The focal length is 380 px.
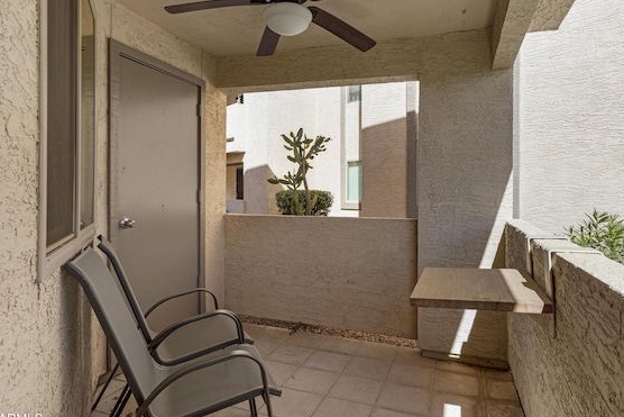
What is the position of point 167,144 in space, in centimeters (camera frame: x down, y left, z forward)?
(-55, 124, 329)

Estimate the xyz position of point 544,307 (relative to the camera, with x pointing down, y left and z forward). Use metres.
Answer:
(0.39, -0.92, 1.48)

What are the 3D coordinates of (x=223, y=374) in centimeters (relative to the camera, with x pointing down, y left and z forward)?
(82, 43, 191)

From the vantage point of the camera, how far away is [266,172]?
31.5ft

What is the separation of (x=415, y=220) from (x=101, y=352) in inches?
104

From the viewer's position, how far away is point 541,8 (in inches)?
93.5

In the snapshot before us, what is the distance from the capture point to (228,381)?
183 cm

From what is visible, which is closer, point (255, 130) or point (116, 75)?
point (116, 75)

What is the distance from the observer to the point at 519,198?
10.1 ft

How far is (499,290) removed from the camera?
67.8 inches

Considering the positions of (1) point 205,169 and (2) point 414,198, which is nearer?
(1) point 205,169

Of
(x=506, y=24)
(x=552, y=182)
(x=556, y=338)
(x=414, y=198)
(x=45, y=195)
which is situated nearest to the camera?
(x=45, y=195)

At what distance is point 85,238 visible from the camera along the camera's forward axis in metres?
2.02

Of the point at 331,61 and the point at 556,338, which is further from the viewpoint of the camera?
the point at 331,61

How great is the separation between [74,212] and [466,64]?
299cm

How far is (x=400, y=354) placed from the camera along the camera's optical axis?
3340 mm

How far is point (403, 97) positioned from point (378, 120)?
680 millimetres

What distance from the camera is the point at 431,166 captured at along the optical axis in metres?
3.24

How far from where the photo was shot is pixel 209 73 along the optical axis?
386 centimetres

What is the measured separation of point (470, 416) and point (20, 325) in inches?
95.9

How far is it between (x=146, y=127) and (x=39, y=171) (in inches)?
79.6

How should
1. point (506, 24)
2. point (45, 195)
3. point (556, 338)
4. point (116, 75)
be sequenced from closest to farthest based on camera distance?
point (45, 195), point (556, 338), point (506, 24), point (116, 75)

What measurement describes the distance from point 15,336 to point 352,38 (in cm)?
235
